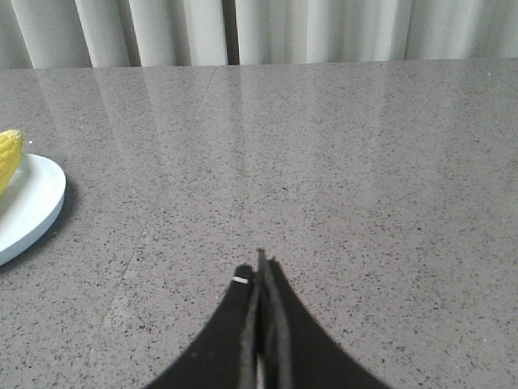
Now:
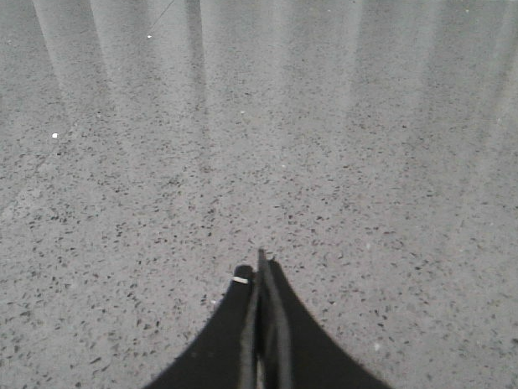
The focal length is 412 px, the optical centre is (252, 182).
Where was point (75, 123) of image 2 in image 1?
[146, 225]
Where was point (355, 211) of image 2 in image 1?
[374, 324]
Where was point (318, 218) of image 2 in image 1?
[344, 330]
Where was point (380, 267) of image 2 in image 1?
[391, 381]
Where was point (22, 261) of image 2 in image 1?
[124, 369]
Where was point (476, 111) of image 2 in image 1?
[484, 209]
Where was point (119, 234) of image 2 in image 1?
hidden
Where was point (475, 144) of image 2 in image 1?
[480, 250]
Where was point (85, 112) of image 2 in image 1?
[153, 212]
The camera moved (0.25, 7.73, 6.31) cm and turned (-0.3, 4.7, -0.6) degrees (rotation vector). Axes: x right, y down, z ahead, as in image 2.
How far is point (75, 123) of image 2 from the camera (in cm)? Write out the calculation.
Match in image 1: (146, 225)
Lens distortion: small
Corrected for the turn = (146, 225) rotated by (0.3, -4.7, 0.6) degrees = (109, 223)
Shift in y = 223 − 123 = 100 px
Pixels from centre = 223 − 182 = 41 px
Depth = (focal length × move down − pixels from centre × move ahead) ÷ shift = (412 × 7.73 − 41 × 6.31) ÷ 100 = (3184.76 − 258.71) ÷ 100 = 2926.05 ÷ 100 = 29.3 cm
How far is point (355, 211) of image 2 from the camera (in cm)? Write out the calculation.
Match in image 1: (374, 324)
Lens distortion: small
Corrected for the turn = (374, 324) rotated by (0.3, -4.7, 0.6) degrees = (336, 320)
Shift in y = 320 − 211 = 109 px
Pixels from centre = 320 − 182 = 138 px
Depth = (focal length × move down − pixels from centre × move ahead) ÷ shift = (412 × 7.73 − 138 × 6.31) ÷ 109 = (3184.76 − 870.78) ÷ 109 = 2313.98 ÷ 109 = 21.2 cm
